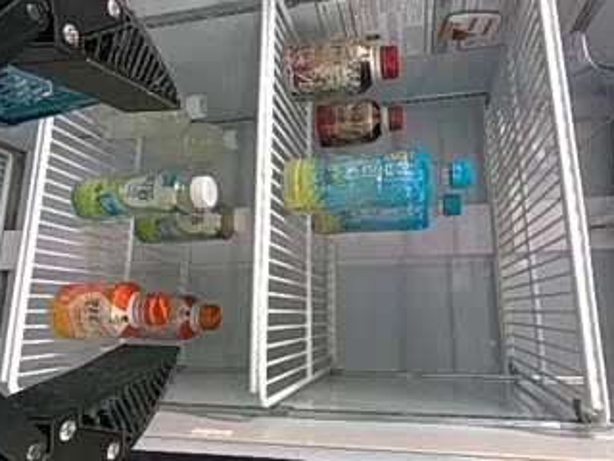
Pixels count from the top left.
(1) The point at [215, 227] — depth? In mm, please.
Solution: About 622 mm.
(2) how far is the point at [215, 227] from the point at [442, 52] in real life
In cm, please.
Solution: About 41.8 cm.
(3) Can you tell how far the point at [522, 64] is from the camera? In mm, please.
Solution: About 472 mm.
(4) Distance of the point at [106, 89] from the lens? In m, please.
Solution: About 0.154 m.
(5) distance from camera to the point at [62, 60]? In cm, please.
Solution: About 12.7 cm.
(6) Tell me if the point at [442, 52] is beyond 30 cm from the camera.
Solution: Yes.
